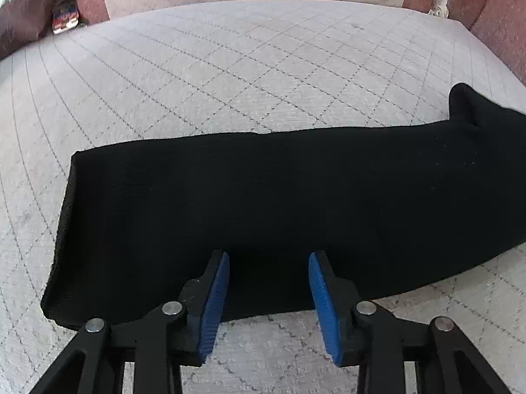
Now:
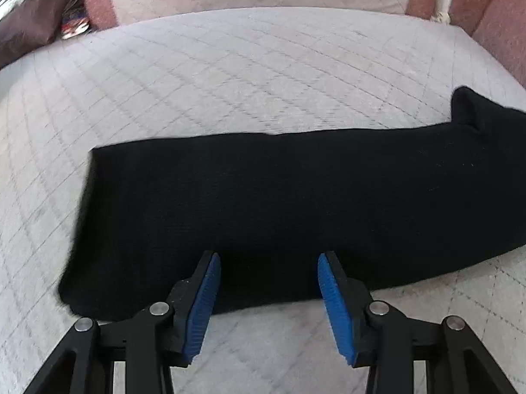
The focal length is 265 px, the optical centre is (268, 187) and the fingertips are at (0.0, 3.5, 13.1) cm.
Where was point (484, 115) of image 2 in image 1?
[483, 113]
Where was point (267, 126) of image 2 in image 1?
[258, 124]
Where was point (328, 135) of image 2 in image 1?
[323, 133]
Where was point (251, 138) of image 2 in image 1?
[241, 138]
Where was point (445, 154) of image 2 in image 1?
[443, 157]
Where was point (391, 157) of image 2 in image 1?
[386, 160]
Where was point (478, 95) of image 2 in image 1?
[476, 93]
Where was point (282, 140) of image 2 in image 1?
[276, 139]
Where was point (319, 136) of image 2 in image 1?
[314, 135]
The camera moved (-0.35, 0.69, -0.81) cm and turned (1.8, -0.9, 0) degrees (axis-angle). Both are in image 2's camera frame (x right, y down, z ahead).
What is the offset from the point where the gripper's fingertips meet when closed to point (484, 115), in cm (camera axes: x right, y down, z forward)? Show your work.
In image 1: (483, 113)
Lens distortion: too large to triangulate
Estimated depth: about 16.6 cm
Right of the camera: about 18.6 cm
Down from the camera: about -6.2 cm
Offset = (right, down, depth) - fingertips = (18.6, -6.2, 16.6) - (0.0, 3.5, 13.1) = (18.6, -9.7, 3.5) cm
Between the fingers? no
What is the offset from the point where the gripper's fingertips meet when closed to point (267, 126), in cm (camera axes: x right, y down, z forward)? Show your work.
In image 1: (258, 124)
Lens distortion: small
Without the rotation = (258, 124) rotated by (-1.8, 0.9, 0) degrees = (262, 133)
Disparity in y = 133 - 126 = 7 px, too small to triangulate
Estimated depth: about 20.2 cm
Right of the camera: about -0.1 cm
Down from the camera: about -4.8 cm
Offset = (right, down, depth) - fingertips = (-0.1, -4.8, 20.2) - (0.0, 3.5, 13.1) = (-0.1, -8.3, 7.1) cm
Between the fingers? no
